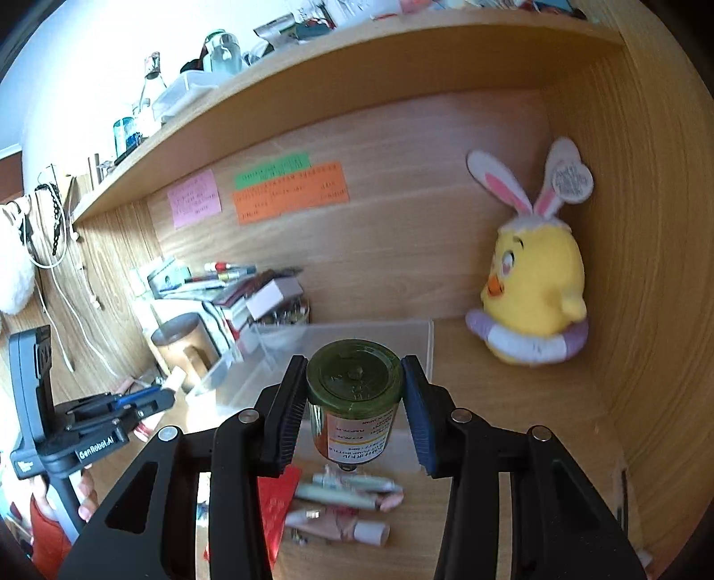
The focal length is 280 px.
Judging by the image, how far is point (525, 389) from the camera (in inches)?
10.35

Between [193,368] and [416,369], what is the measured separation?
0.368 meters

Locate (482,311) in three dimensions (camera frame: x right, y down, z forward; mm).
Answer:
(155, 17, 303)

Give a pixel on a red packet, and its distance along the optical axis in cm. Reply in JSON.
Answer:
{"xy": [277, 504], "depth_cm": 18.1}

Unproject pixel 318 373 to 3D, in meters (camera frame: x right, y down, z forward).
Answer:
(-0.013, 0.031, 0.108)

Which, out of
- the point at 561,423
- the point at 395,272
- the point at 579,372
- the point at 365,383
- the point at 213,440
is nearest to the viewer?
the point at 213,440

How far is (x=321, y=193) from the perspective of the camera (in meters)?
0.398

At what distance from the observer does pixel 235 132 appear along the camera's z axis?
0.885ft

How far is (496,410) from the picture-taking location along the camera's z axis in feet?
0.832

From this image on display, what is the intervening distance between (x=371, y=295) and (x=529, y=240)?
26.8 cm

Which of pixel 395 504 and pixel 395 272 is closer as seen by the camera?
pixel 395 504

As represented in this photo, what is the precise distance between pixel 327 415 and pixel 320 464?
19.6 cm

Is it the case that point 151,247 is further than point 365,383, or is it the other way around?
point 151,247

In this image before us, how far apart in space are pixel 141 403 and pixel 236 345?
0.179m

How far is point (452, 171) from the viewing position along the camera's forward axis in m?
0.335

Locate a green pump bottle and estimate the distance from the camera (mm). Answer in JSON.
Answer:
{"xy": [353, 393], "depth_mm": 100}

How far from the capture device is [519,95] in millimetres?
250

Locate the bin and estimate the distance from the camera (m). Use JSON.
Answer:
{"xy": [420, 335], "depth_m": 0.321}

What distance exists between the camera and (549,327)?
0.231 meters

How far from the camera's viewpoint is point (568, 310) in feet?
0.611
